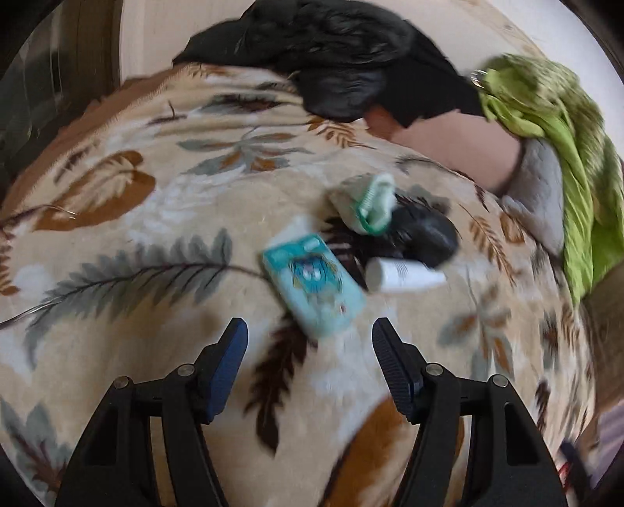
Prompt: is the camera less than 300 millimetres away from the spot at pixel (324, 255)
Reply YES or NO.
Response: YES

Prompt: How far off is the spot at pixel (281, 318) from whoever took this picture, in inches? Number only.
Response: 6.8

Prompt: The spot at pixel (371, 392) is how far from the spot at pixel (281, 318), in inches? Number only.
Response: 3.5

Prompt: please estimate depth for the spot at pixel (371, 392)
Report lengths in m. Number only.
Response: 0.158

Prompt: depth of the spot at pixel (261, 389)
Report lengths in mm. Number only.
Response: 138

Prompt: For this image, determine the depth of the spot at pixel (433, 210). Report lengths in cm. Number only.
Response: 20.8

